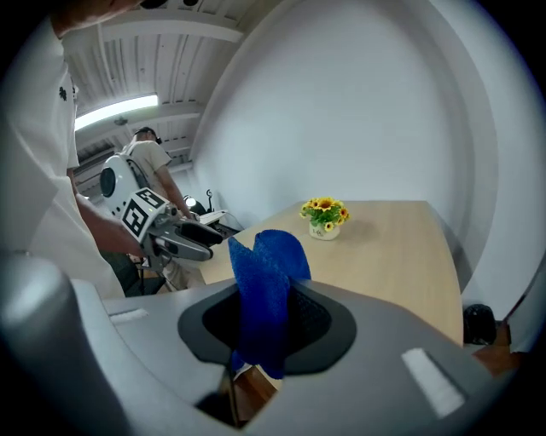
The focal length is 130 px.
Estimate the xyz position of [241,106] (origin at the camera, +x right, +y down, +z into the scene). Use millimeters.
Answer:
(-361, -1179, 1165)

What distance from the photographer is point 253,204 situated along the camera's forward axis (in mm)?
1581

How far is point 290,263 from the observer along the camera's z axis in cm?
10.4

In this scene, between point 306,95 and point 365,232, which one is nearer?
point 365,232

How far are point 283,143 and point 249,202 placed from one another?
2.854 feet

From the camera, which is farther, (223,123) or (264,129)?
(223,123)

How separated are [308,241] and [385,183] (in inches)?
22.52

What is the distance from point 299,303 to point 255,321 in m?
0.035

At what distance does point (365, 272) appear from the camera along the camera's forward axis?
10.76 inches

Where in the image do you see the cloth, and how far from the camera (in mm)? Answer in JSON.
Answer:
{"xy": [264, 289], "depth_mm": 80}

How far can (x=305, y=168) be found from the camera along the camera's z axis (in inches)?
36.43

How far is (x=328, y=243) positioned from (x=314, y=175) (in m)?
0.608

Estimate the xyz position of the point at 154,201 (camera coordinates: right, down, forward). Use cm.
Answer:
(-22.8, -2.3, 19.5)

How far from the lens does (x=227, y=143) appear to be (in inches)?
61.09

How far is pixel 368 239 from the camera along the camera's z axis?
0.377 metres

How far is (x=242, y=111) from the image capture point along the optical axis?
1.172 metres

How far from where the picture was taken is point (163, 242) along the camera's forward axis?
0.581 feet

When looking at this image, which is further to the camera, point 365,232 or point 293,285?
point 365,232
